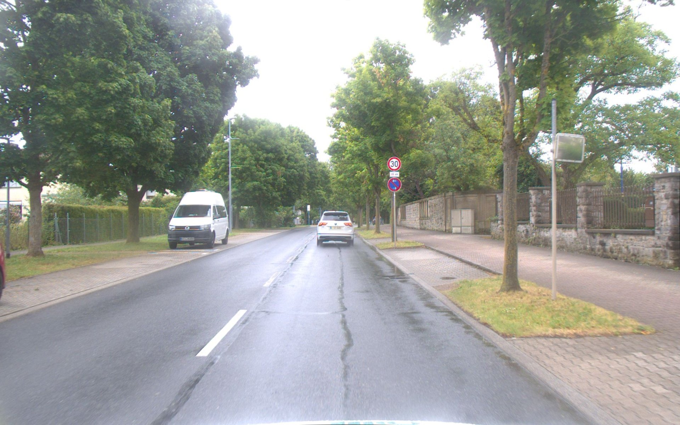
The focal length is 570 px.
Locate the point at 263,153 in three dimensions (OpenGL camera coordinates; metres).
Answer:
(-7.51, 4.82, -52.24)

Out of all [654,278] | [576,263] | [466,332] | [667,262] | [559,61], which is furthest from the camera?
[576,263]

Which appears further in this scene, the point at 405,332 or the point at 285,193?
the point at 285,193

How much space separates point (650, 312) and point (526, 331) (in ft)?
7.33

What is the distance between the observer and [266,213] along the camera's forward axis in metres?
61.9

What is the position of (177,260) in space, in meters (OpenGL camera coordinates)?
(-5.12, -1.51, -17.46)

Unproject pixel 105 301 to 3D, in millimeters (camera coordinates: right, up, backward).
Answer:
(-4156, -1533, -9903)

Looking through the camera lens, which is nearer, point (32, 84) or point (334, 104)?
point (32, 84)

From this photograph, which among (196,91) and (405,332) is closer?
(405,332)

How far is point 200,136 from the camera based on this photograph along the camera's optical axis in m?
26.4

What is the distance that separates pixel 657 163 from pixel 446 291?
2133cm

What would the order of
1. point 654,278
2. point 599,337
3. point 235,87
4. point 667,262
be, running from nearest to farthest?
point 599,337 < point 654,278 < point 667,262 < point 235,87

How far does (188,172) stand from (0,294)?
63.0ft

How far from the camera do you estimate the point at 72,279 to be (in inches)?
490

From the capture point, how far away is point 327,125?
37741 mm

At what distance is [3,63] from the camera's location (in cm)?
1549

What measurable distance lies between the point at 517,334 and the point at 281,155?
48.5 meters

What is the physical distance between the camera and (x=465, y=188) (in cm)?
3547

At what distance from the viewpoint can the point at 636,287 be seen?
398 inches

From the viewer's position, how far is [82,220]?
31160mm

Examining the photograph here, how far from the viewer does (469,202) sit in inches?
1392

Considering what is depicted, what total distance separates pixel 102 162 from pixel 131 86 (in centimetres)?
236

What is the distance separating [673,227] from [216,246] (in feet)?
59.6
